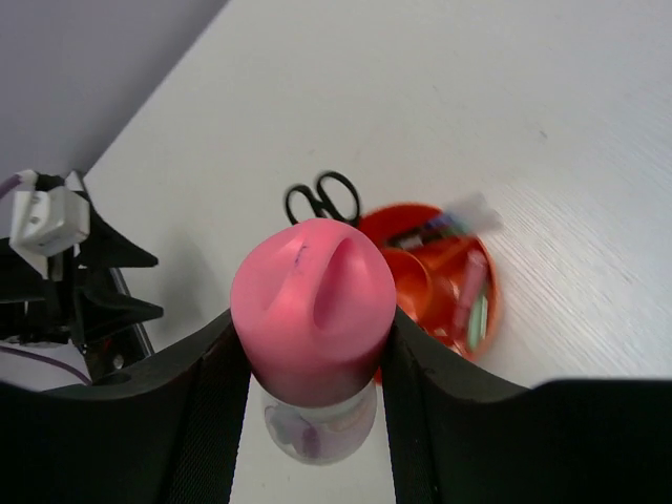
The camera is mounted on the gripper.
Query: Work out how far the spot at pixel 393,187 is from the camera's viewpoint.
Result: approximately 45.4 centimeters
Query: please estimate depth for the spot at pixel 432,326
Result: approximately 32.6 centimeters
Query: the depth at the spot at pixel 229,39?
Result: approximately 62.1 centimeters
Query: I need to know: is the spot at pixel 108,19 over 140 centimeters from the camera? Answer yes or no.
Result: no
